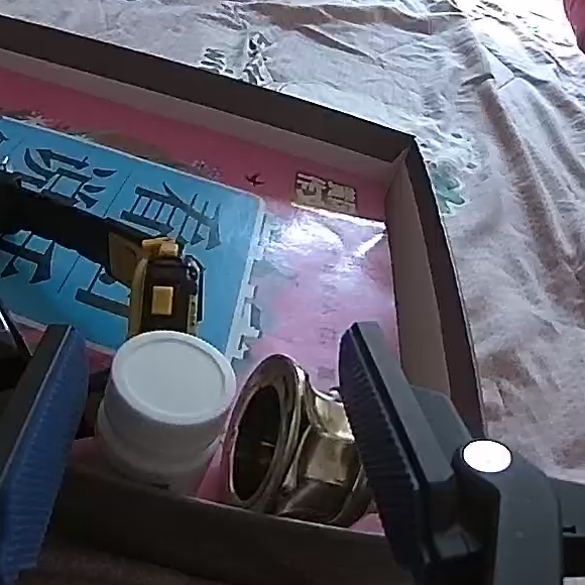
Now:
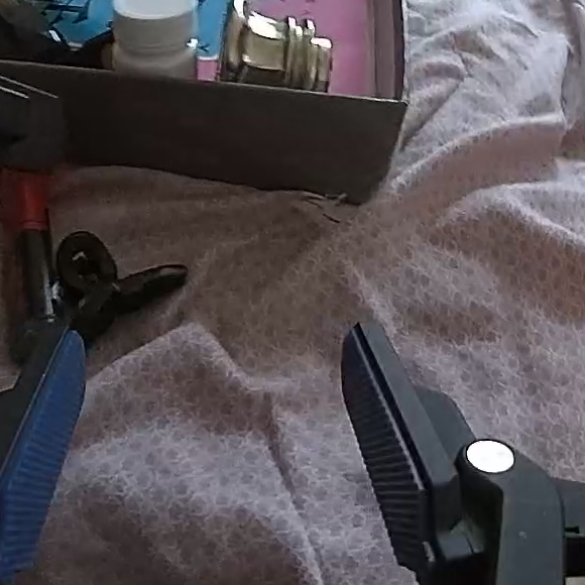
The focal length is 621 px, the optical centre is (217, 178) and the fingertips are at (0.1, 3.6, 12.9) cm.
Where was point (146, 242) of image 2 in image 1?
out of view
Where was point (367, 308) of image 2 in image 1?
out of view
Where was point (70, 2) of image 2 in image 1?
[26, 243]
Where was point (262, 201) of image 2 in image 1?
out of view
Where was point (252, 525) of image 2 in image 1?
out of view
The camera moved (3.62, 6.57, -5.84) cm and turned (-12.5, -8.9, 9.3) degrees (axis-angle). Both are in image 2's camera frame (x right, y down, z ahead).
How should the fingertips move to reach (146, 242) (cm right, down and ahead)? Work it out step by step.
Same point in image 1: out of view, so can't triangulate
Estimated depth ≈ 18.2 cm
Right of the camera = (x - centre x) · depth / focal length = (146 - 217) · 18.2 / 621 = -2.1 cm
Down from the camera = (y - centre y) · depth / focal length = (242 - 178) · 18.2 / 621 = 1.9 cm
Offset = (right, down, depth) - fingertips = (-2.1, 1.9, 18.2) - (0.1, 3.6, 12.9) = (-2.2, -1.7, 5.3) cm
If I closed now, would that point be between the fingertips? no
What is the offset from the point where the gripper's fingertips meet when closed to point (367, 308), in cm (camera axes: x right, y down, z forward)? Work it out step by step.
Same point in image 1: out of view, so can't triangulate
Estimated depth ≈ 16.2 cm
Right of the camera ≈ 4.1 cm
Down from the camera ≈ 3.5 cm
Offset = (right, down, depth) - fingertips = (4.1, 3.5, 16.2) - (0.1, 3.6, 12.9) = (4.0, -0.1, 3.3) cm
If I closed now, would that point be between the fingertips? no
